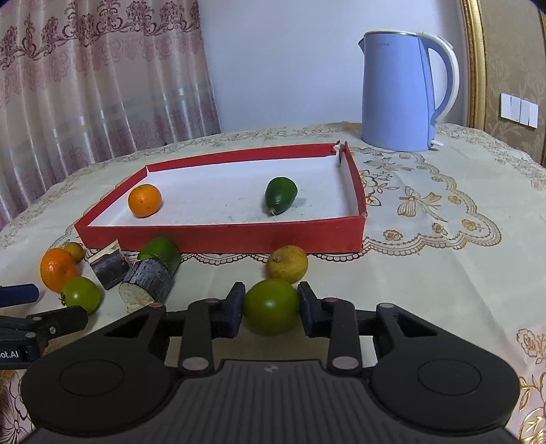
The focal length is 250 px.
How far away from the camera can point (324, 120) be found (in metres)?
1.048

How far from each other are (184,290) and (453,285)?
20.7 cm

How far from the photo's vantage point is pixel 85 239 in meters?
0.243

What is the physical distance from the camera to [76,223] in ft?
0.786

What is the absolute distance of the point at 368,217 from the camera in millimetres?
241

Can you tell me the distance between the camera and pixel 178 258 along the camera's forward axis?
20.6 cm

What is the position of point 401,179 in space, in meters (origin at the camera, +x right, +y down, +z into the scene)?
(0.169, -0.062, 0.298)

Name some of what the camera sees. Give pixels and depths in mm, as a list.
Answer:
- blue kettle (399, 92): 358 mm
- yellow fruit (287, 265): 171 mm
- small orange (144, 200): 278 mm
- dark green oval fruit (281, 195): 251 mm
- round green fruit (271, 306): 119 mm
- green tomato-like fruit (82, 294): 159 mm

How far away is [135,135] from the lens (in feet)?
3.045

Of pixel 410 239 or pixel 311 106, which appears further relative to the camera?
pixel 311 106

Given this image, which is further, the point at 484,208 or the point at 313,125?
the point at 313,125

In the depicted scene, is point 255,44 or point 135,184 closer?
point 135,184

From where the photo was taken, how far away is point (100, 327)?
157mm

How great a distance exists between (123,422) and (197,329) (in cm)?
4.2

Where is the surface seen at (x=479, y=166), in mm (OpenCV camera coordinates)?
(359, -103, 321)

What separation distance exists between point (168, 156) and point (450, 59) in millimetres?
602

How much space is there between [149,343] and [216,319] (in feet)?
0.105

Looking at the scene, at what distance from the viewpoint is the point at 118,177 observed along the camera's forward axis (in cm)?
48.3
